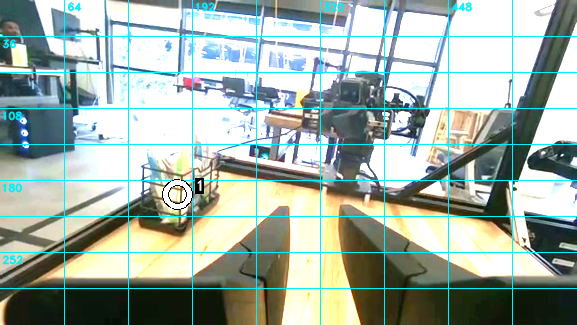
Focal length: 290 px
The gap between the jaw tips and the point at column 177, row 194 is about 38.4 cm.
